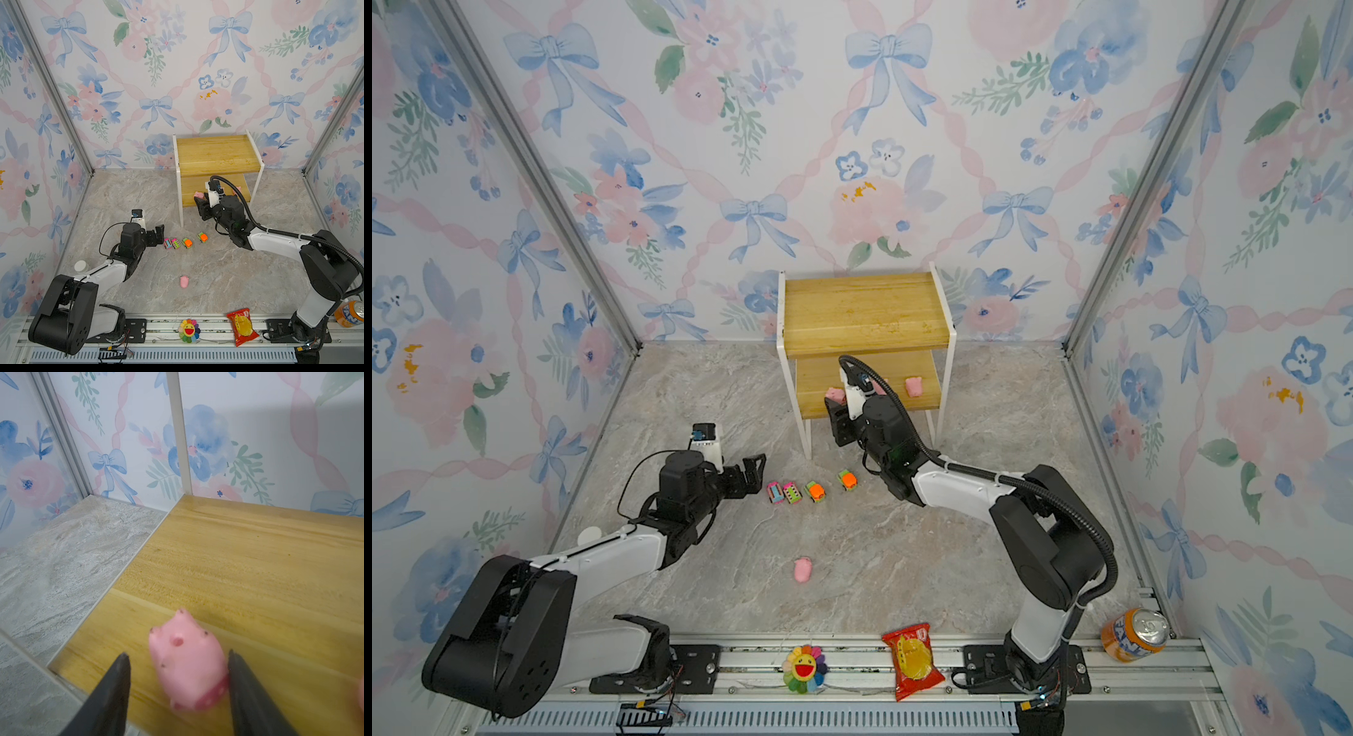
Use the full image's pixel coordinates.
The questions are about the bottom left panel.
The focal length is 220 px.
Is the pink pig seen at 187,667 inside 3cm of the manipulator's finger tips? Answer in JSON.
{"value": true}

